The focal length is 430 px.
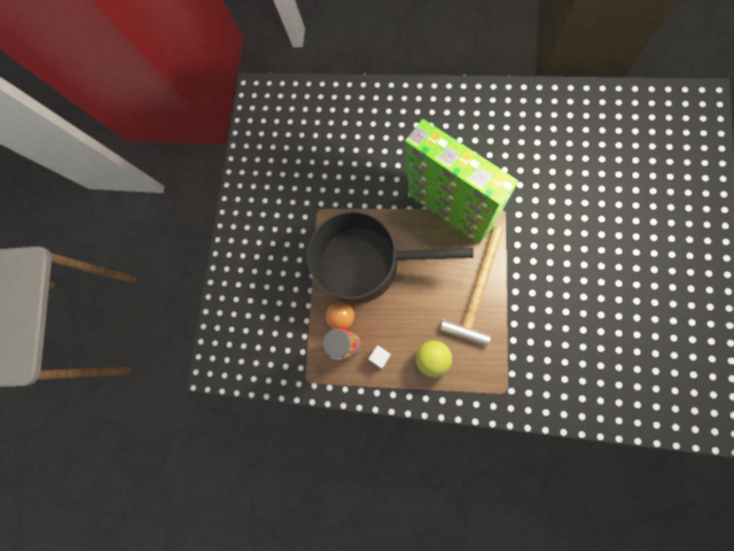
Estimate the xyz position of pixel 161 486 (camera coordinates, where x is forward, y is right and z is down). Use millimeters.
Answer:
(1669, -793, 811)

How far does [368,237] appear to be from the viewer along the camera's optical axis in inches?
42.70

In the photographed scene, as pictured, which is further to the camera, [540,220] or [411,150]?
[540,220]

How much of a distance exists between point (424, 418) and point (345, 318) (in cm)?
29.2

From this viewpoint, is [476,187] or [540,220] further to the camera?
[540,220]

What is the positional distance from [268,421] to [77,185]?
1.38m

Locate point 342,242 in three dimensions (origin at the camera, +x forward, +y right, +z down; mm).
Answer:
(1090, -62, -82)

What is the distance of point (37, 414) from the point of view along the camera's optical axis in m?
1.78

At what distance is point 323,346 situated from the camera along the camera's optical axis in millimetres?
909

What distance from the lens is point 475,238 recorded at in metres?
1.03

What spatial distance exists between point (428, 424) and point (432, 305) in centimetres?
73.1

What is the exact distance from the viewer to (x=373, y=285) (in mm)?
1060

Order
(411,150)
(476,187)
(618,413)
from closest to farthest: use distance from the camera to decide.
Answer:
1. (476,187)
2. (411,150)
3. (618,413)

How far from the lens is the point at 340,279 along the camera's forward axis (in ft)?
3.52

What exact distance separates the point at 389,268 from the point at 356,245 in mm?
103

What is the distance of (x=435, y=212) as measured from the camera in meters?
1.07

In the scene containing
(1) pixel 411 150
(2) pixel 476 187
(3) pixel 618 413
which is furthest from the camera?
(3) pixel 618 413

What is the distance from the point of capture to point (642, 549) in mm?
1436

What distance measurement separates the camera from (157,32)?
140.1 centimetres

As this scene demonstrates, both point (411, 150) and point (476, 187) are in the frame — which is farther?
point (411, 150)

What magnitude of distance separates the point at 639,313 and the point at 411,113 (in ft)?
2.40

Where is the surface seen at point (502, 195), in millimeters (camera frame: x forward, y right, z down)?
(774, 243, -142)

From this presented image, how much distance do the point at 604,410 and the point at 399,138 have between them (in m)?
0.81
